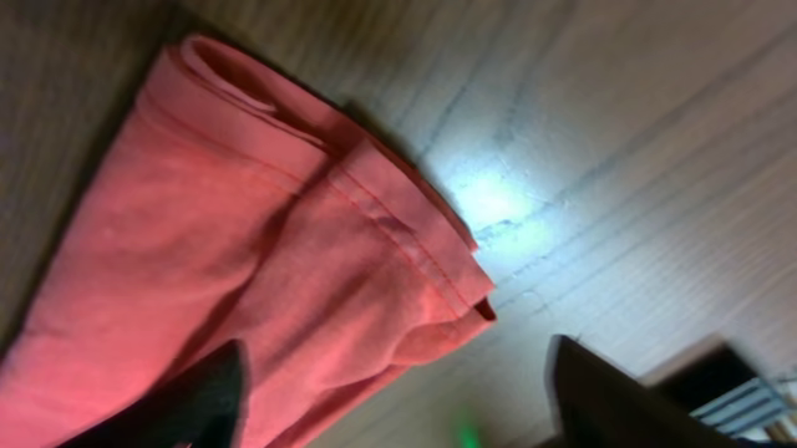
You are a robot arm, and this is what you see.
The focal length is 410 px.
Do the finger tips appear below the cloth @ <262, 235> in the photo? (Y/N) Y.
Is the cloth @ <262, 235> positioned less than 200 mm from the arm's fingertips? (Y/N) Y.
